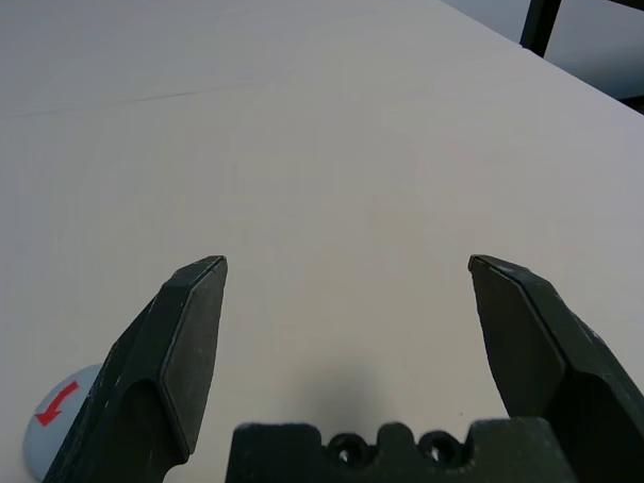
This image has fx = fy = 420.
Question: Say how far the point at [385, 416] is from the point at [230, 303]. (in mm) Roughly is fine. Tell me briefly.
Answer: Just about 91 millimetres.

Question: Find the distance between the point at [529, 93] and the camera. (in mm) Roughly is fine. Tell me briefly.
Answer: Somewhere near 365 millimetres.

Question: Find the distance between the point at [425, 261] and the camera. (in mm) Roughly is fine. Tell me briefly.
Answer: Approximately 223 millimetres.

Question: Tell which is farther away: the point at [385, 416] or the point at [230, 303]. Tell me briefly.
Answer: The farther one is the point at [230, 303].

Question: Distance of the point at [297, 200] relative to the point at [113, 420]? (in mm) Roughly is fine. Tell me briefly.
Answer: 207 millimetres

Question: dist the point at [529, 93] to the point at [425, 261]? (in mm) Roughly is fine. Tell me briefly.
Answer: I'd say 236 millimetres.

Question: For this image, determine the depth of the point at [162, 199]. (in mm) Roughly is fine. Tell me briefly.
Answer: Its depth is about 274 millimetres.

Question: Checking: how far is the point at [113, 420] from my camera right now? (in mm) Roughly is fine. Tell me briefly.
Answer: 66 millimetres.

